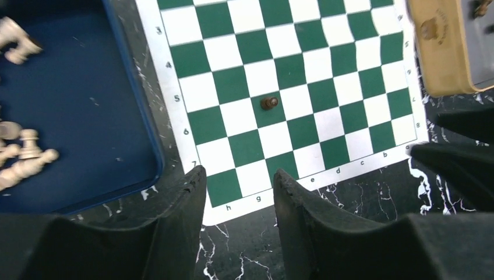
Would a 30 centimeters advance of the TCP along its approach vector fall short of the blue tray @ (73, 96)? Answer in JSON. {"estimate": false}
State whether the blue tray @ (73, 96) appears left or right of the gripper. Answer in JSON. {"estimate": "left"}
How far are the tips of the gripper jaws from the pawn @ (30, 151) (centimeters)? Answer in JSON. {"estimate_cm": 21.3}
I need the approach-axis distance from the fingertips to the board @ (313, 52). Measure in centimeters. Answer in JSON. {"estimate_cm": 19.7}
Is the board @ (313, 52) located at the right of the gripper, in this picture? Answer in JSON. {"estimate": true}
